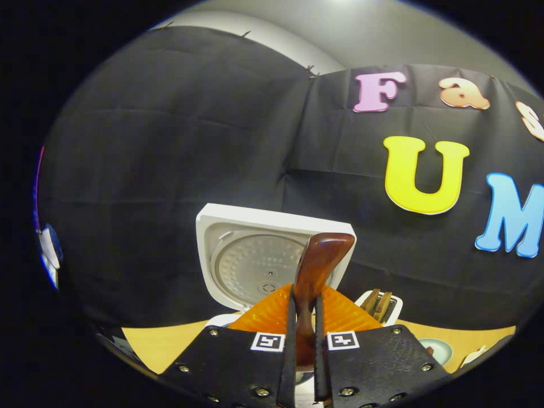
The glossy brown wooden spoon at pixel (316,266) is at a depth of 0.100 m.
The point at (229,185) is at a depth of 0.896 m.
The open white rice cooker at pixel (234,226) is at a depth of 0.279 m.
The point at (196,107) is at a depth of 0.691 m.
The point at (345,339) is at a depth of 0.057 m.
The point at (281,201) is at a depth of 1.043 m.
